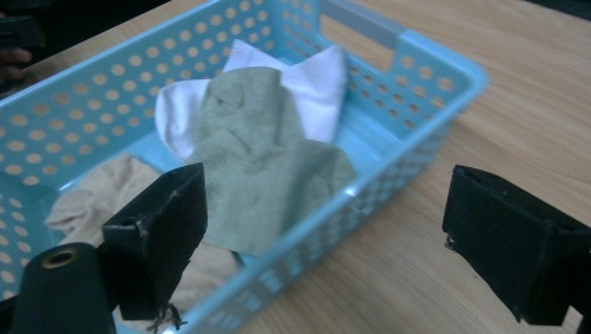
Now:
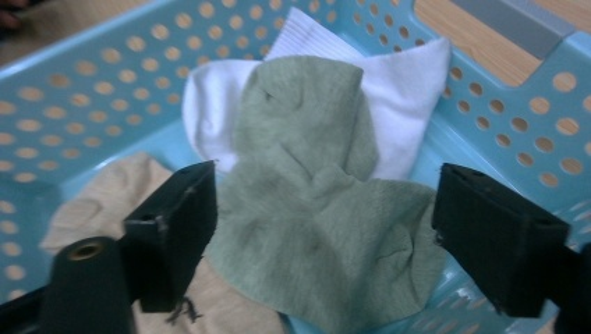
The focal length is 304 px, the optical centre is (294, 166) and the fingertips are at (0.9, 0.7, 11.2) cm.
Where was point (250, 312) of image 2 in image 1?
[209, 253]
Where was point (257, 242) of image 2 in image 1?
[213, 201]
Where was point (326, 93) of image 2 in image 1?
[256, 89]
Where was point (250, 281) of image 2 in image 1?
[209, 231]
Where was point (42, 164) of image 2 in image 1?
[45, 169]
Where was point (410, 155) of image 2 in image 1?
[328, 132]
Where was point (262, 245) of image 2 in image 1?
[217, 203]
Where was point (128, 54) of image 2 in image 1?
[112, 78]
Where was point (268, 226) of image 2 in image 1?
[220, 188]
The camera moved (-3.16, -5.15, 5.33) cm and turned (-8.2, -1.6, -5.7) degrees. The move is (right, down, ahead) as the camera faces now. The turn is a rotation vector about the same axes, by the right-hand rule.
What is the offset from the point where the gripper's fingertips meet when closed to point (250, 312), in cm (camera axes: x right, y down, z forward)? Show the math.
Same point in image 1: (209, 253)
Lens distortion: small
Corrected for the turn = (209, 253) rotated by (8.2, 1.6, 5.7) degrees = (215, 199)
Disparity in y = 199 − 312 = -113 px
Pixels from centre = 199 − 166 = 33 px
Depth = (focal length × move down − pixels from centre × move ahead) / disparity = (304 × (-5.15) − 33 × 5.33) / (-113) = (-1565.6 − 175.89) / (-113) = -1741.49 / (-113) = 15.4 cm
Right of the camera = (x − centre x) × depth / focal length = (250 − 294) × 15.4 / 304 = -2.2 cm
Down from the camera = (y − centre y) × depth / focal length = (312 − 166) × 15.4 / 304 = 7.4 cm
Offset = (right, down, depth) − fingertips = (-2.2, 7.4, 15.4) − (0.9, 0.7, 11.2) = (-3.1, 6.7, 4.2) cm
Between the fingers? no
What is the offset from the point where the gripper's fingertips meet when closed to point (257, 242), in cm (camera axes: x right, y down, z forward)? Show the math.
Same point in image 1: (213, 201)
Lens distortion: small
Corrected for the turn = (213, 201) rotated by (8.2, 1.6, 5.7) degrees = (221, 150)
Disparity in y = 150 − 242 = -92 px
Pixels from centre = 150 − 166 = -16 px
Depth = (focal length × move down − pixels from centre × move ahead) / disparity = (304 × (-5.15) − (-16) × 5.33) / (-92) = (-1565.6 − (-85.28)) / (-92) = -1480.32 / (-92) = 16.1 cm
Right of the camera = (x − centre x) × depth / focal length = (257 − 294) × 16.1 / 304 = -2.0 cm
Down from the camera = (y − centre y) × depth / focal length = (242 − 166) × 16.1 / 304 = 4.0 cm
Offset = (right, down, depth) − fingertips = (-2.0, 4.0, 16.1) − (0.9, 0.7, 11.2) = (-2.9, 3.3, 4.9) cm
Between the fingers? no
